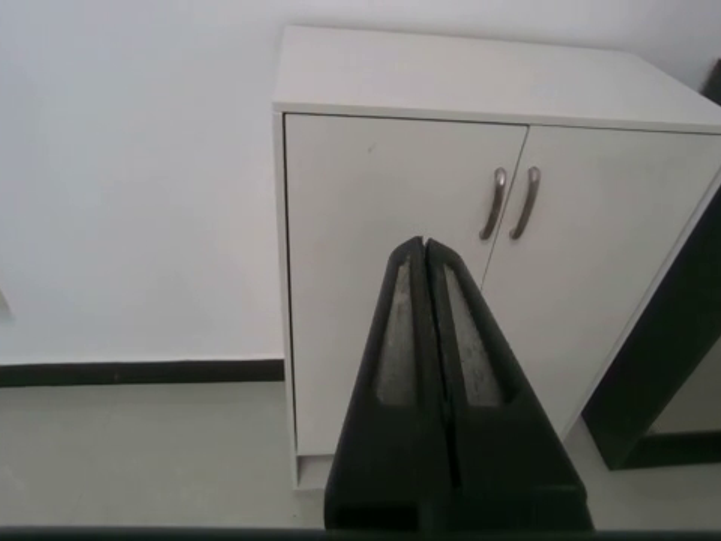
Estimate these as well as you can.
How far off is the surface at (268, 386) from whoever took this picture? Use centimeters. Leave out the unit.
51.3

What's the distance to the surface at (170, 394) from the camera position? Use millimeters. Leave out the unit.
502

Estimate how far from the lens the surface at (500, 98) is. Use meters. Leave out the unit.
0.232

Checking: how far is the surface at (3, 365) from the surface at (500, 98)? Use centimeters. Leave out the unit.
50.3

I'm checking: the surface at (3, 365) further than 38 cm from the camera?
Yes

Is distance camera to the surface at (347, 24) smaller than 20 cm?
No

